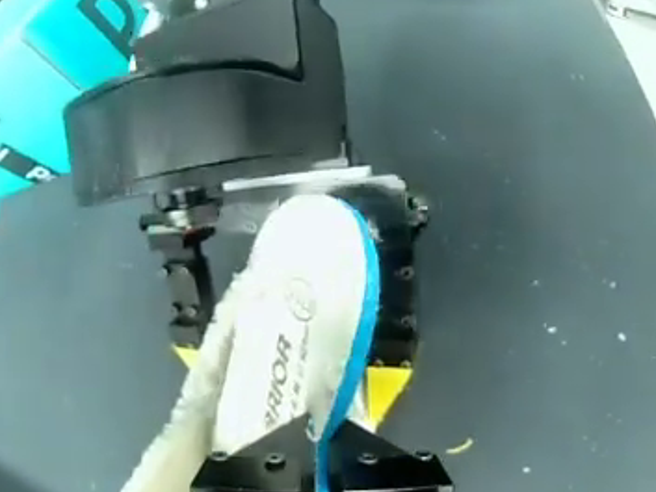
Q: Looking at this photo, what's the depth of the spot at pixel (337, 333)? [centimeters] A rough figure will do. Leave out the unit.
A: 11
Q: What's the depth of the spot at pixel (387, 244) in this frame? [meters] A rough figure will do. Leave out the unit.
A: 0.14
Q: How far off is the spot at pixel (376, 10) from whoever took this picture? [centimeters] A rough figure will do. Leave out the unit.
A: 28
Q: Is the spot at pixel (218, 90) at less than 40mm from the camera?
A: no
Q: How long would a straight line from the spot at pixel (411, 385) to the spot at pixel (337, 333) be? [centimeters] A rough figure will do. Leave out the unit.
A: 10
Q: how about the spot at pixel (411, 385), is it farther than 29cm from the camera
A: no
